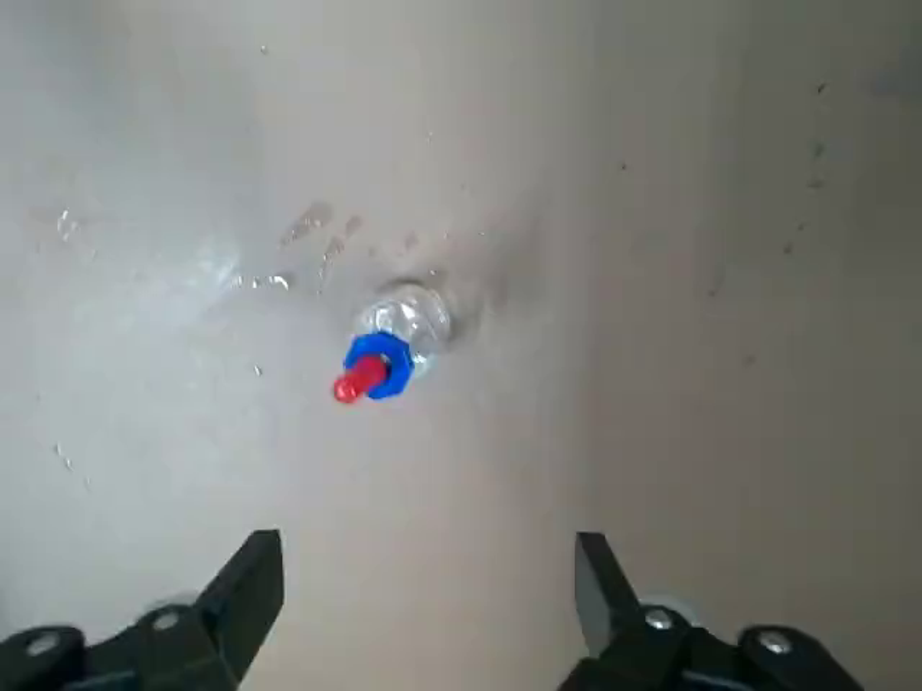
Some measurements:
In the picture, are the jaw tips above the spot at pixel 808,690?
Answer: Yes.
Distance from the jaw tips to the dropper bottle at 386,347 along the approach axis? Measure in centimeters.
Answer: Roughly 14 centimeters ahead of the tips.
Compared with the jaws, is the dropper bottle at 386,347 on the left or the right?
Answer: Hmm, left.
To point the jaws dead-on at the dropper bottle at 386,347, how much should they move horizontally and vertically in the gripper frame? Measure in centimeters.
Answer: Shift 3 centimeters left and 4 centimeters up.
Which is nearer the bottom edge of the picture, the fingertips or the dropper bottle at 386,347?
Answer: The fingertips are nearer the bottom of the picture than the dropper bottle at 386,347.
